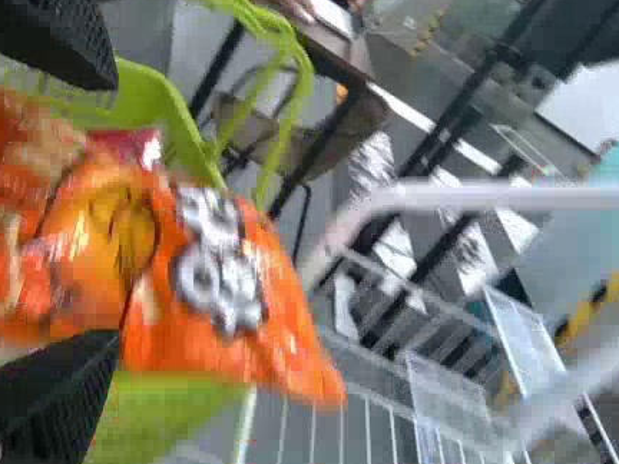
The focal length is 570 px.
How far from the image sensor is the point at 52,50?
15.4 centimetres

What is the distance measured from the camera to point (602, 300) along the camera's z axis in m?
1.909

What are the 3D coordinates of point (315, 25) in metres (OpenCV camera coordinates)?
(0.016, -0.519, 1.390)

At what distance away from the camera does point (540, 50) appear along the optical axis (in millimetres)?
1706

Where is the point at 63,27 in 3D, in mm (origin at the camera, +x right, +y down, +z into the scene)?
(-64, -53, 146)

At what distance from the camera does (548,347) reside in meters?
1.858

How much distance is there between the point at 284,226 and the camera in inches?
97.67

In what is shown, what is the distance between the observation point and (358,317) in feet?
7.369

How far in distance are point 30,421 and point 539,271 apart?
2.386m

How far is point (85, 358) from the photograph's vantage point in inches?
5.95

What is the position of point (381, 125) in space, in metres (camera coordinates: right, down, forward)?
(0.253, -0.376, 1.959)

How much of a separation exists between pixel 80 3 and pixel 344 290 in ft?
7.410

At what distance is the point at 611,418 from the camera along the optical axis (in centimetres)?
110.8

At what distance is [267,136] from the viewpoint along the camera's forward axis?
1914mm
